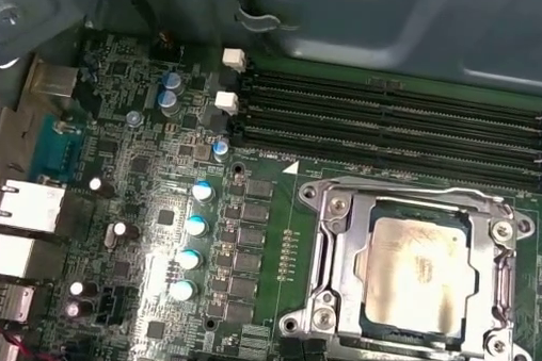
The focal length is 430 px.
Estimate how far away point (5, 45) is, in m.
0.137
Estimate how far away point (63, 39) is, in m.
0.179
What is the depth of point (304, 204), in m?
0.182
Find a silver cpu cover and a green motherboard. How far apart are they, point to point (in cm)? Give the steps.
Silver cpu cover: at (412, 275), depth ≈ 16.9 cm
Green motherboard: at (152, 162), depth ≈ 18.5 cm
Difference across the image ≈ 11.8 cm
Depth difference = 18.5 - 16.9 = 1.6 cm
Straight-line distance = √(difference across the image² + depth difference²) = √(11.8² + 1.6²) = 11.9 cm
